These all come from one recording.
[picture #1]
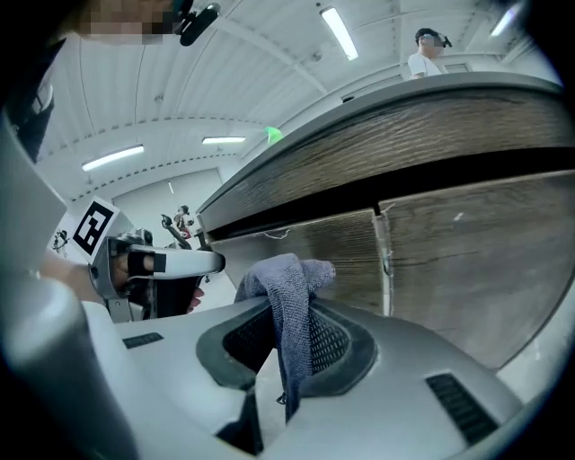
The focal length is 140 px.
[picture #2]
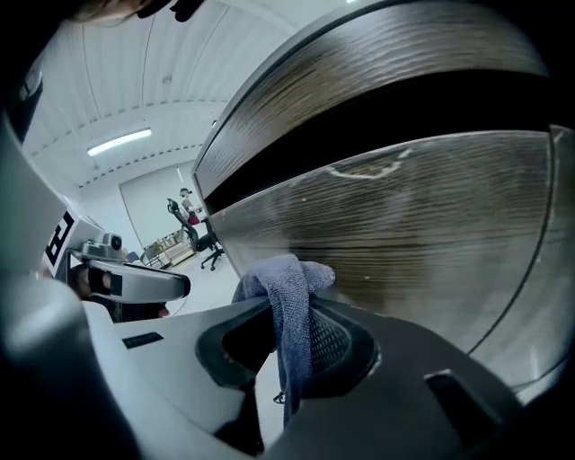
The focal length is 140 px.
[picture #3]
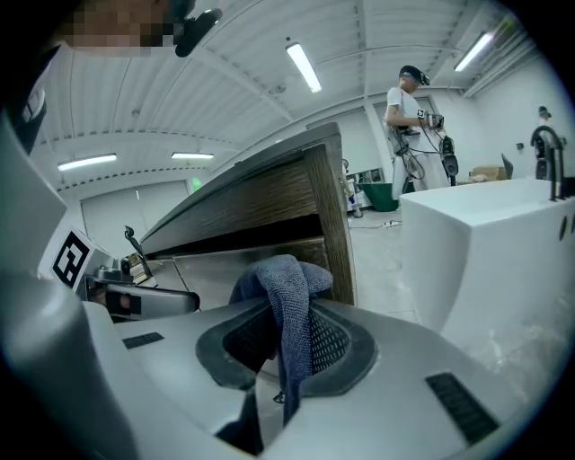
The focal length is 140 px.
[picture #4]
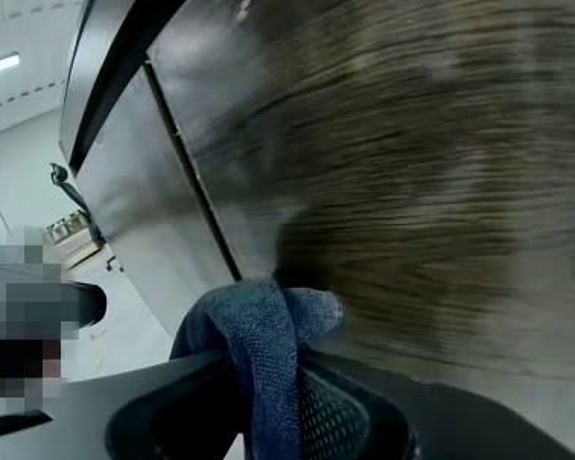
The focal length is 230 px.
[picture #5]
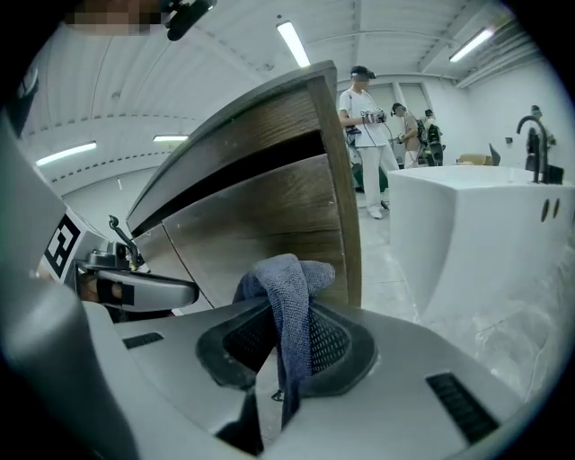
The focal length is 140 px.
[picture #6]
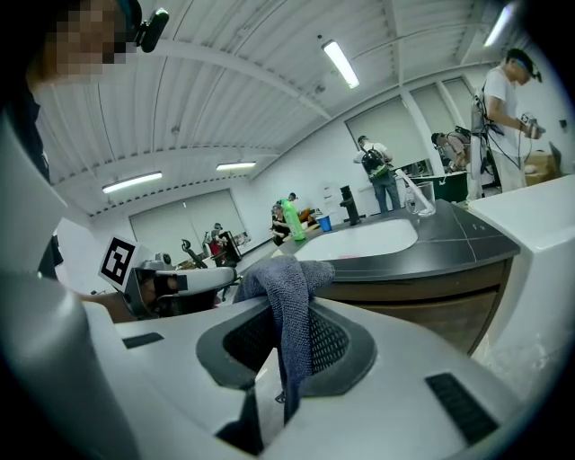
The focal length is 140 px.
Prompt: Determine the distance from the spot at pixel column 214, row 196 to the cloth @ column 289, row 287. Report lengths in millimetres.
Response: Around 5211mm.

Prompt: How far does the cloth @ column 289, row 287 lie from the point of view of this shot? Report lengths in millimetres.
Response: Around 85mm.

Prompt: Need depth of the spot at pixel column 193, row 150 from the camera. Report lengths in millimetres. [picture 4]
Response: Around 123mm.

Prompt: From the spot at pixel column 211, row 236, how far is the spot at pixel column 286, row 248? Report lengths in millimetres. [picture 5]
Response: Around 136mm.

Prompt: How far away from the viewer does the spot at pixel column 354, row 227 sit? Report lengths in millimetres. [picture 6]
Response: Around 566mm.

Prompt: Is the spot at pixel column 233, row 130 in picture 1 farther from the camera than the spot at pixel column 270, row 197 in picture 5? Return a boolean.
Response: True

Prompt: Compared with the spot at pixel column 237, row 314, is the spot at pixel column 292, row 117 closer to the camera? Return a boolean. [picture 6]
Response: False

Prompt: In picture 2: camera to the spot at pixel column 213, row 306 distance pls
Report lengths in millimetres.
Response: Around 981mm.

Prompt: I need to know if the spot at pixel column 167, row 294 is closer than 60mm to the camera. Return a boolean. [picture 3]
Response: False

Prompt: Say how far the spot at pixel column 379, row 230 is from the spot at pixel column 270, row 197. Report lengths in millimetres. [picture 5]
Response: Around 1491mm.

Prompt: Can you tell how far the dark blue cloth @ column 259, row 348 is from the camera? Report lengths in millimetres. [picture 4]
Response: Around 80mm.

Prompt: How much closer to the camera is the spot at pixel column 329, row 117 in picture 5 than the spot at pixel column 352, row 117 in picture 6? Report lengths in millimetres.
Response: 2548mm.

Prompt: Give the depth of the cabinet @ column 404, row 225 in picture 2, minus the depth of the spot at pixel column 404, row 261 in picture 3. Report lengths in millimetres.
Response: -733mm.

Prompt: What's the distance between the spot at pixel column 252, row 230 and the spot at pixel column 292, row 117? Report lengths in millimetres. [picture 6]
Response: Around 4124mm.

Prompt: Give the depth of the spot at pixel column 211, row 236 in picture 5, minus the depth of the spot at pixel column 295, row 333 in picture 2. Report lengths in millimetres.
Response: 139mm.

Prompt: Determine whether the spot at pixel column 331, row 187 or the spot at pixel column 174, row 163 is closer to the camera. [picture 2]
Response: The spot at pixel column 331, row 187.

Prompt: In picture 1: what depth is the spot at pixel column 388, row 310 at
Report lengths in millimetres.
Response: Around 144mm.

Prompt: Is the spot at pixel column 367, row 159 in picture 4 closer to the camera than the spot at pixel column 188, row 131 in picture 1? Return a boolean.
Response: True

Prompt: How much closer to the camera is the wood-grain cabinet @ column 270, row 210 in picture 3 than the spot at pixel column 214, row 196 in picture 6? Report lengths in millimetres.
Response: 4300mm.

